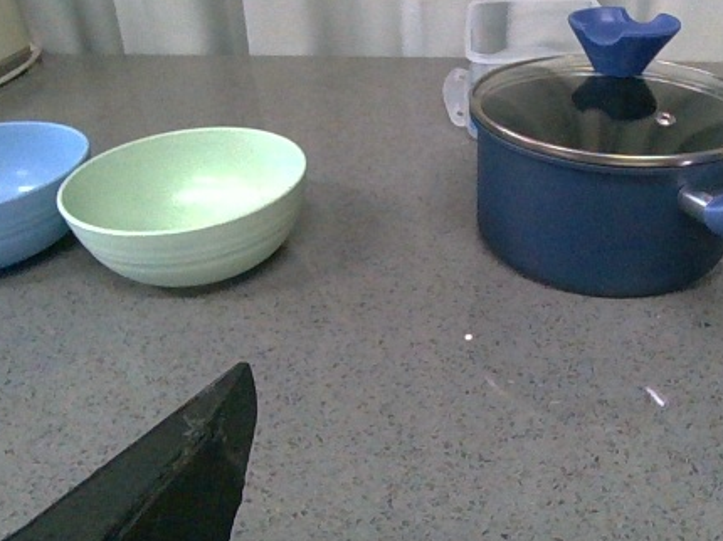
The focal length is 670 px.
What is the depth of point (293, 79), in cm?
71.2
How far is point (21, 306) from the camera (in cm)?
37.0
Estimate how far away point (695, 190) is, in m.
0.335
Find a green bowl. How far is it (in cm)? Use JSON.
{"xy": [187, 207], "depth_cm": 44.1}
